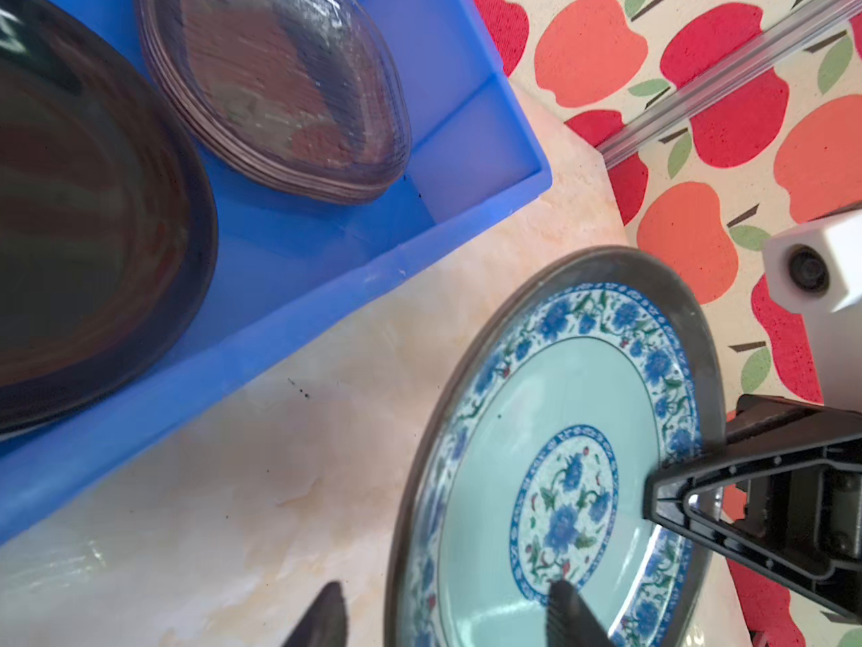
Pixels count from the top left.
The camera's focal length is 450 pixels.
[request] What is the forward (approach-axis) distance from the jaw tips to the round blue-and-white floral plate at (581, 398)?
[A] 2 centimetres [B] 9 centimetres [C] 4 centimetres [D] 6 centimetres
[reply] [D] 6 centimetres
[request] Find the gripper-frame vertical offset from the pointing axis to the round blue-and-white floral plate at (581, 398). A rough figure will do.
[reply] Up 1 centimetre.
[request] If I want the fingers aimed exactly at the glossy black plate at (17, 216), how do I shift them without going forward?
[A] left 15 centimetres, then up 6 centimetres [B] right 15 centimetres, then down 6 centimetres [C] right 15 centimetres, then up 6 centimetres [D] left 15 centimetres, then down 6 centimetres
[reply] [A] left 15 centimetres, then up 6 centimetres
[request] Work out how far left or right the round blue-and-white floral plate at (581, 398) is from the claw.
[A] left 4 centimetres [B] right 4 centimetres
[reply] [B] right 4 centimetres
